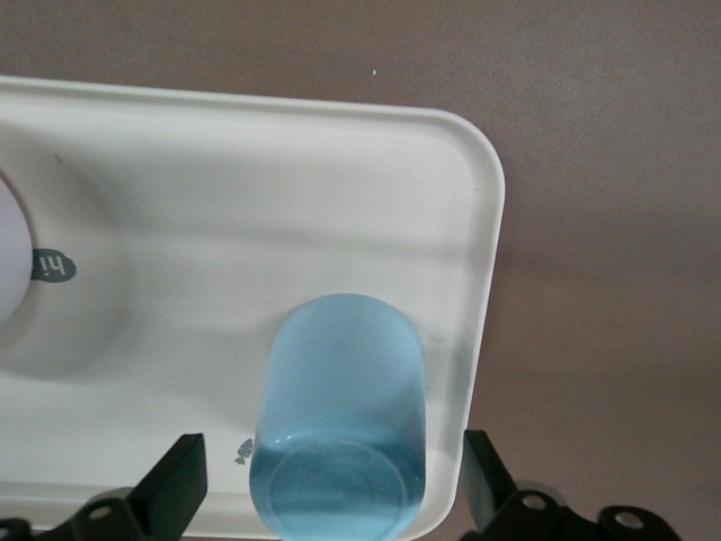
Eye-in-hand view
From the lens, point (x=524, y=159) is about 0.187 m away.
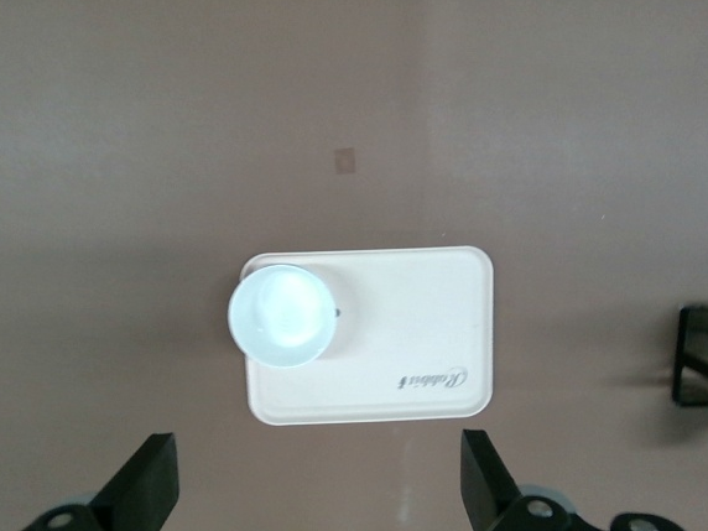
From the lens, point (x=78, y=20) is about 0.537 m away.
